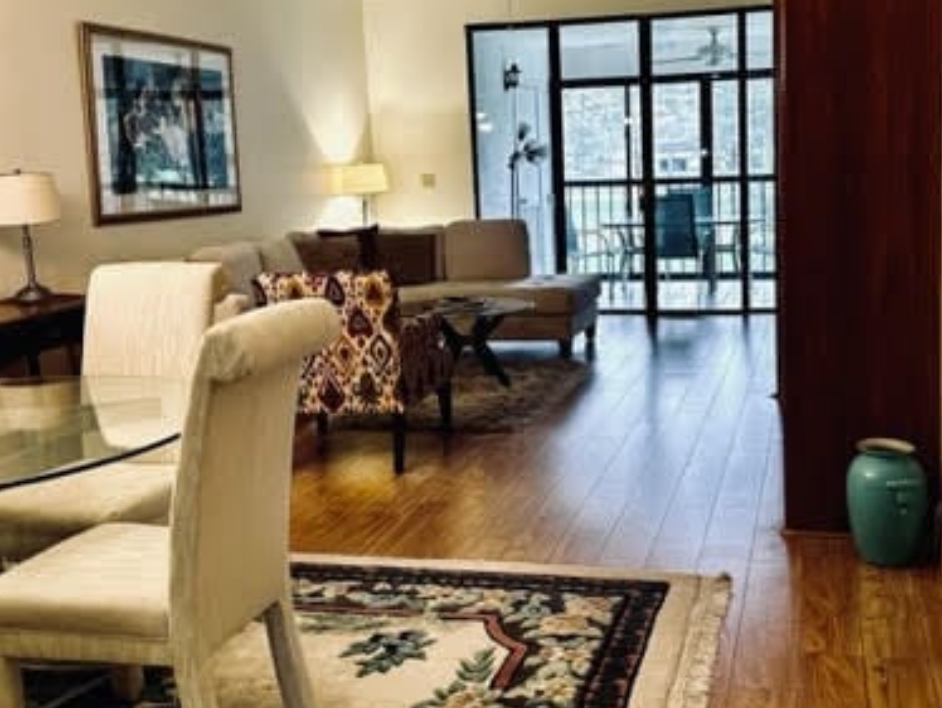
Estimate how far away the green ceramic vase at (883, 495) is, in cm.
322.7
